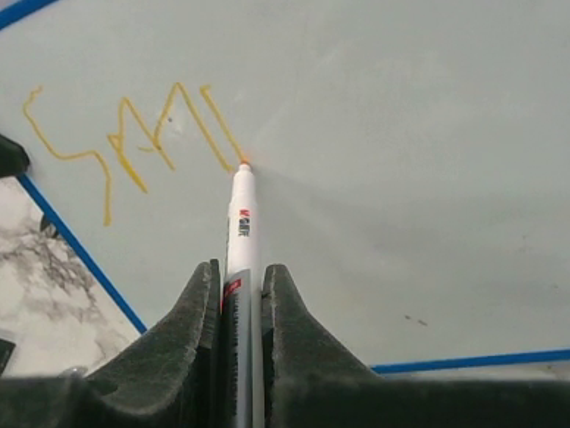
| nearer to lens (pixel x=384, y=124 / pixel x=551, y=344) | Pixel x=384, y=124. |
| farther from camera (pixel x=68, y=152 vs pixel x=84, y=299) | Pixel x=84, y=299. |
| Euclidean distance pixel x=545, y=187 to pixel x=68, y=152 | 18 cm. |
| camera-nearest of pixel x=545, y=187 and pixel x=484, y=350 | Pixel x=545, y=187. |
